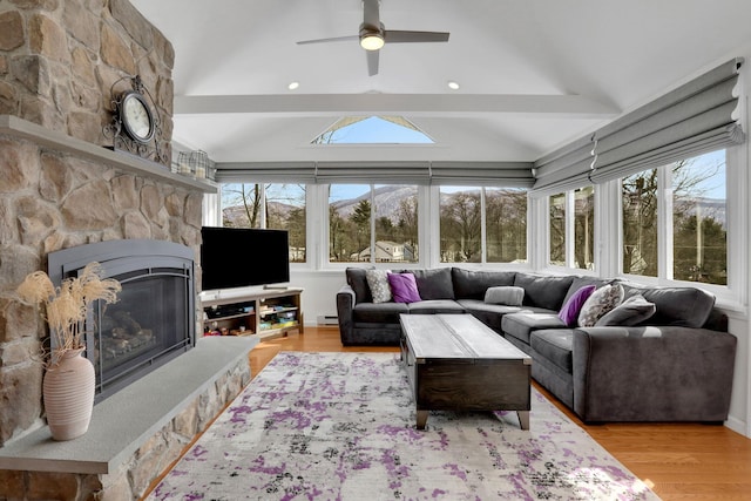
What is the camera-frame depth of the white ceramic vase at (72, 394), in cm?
148.0
